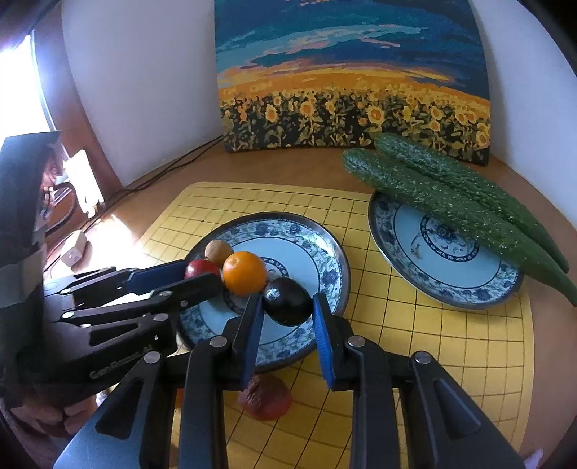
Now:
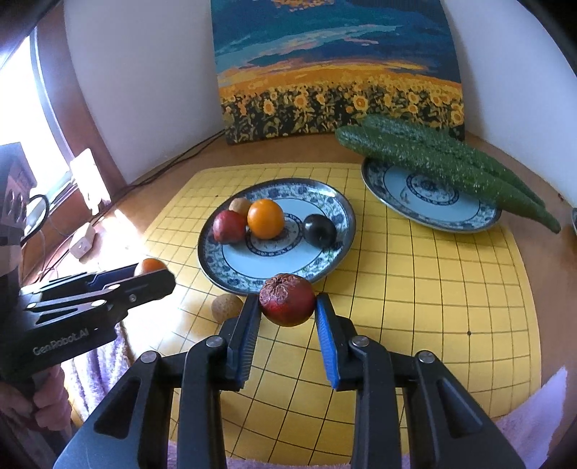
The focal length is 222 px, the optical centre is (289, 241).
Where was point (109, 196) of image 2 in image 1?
[104, 200]
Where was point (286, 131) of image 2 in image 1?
[289, 141]
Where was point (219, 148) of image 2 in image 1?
[218, 154]
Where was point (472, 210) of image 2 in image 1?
[491, 269]
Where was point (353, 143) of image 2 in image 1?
[362, 173]
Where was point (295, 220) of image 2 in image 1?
[281, 271]
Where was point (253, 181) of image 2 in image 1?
[243, 207]
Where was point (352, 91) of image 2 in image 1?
[366, 100]
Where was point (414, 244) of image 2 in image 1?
[417, 317]
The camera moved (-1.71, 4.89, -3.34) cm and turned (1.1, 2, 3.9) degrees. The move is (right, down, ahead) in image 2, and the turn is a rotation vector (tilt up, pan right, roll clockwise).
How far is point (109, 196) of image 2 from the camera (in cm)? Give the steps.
Match in image 1: (104, 200)
Lens distortion: too large to triangulate
Estimated depth ≈ 39.0 cm
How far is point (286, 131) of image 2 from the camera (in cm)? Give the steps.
Match in image 1: (289, 141)
Lens distortion: too large to triangulate
Estimated depth ≈ 38.5 cm
